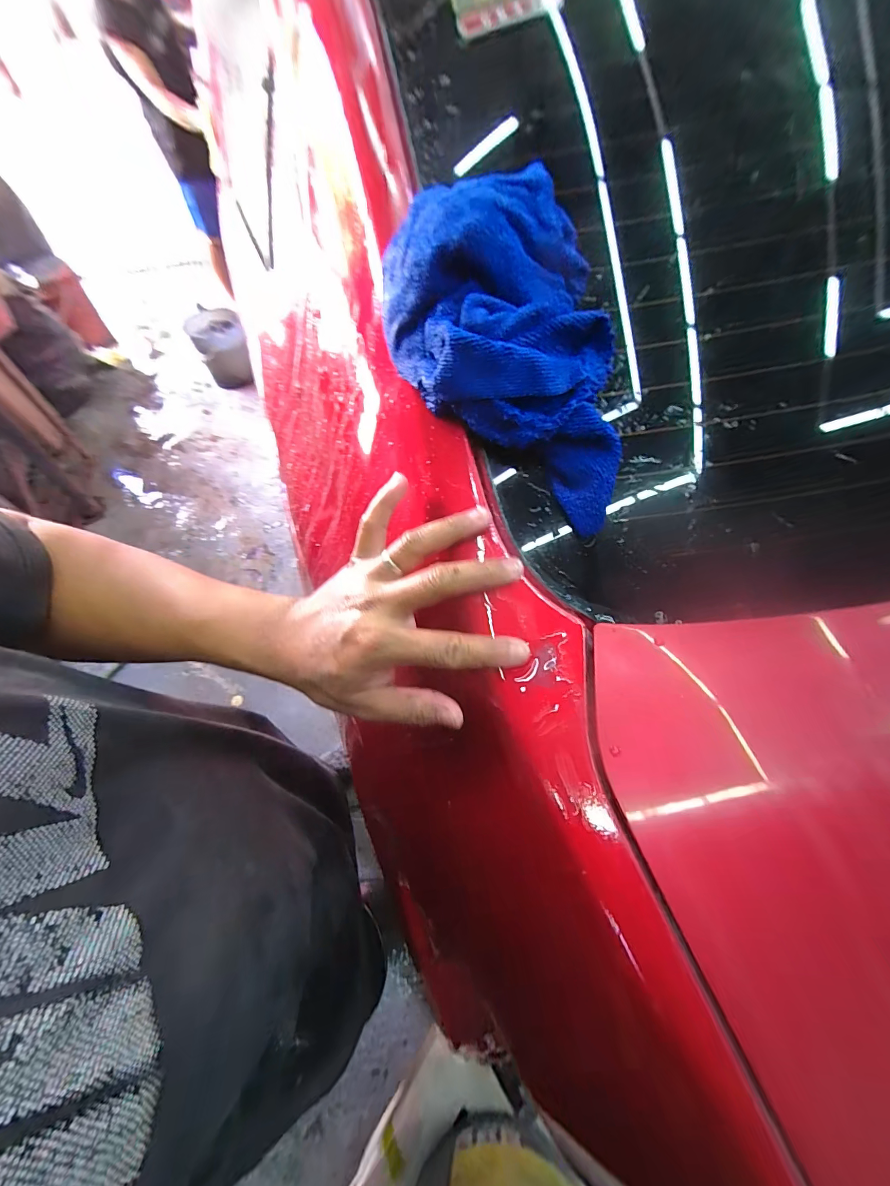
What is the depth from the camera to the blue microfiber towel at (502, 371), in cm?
25.4
